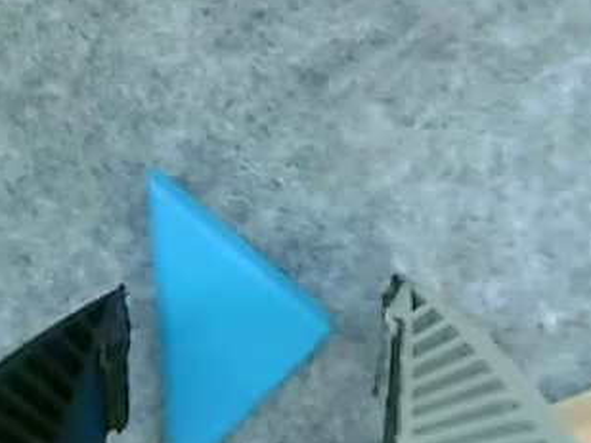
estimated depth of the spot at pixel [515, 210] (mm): 130
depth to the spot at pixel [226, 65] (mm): 124
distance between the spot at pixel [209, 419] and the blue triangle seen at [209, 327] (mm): 14
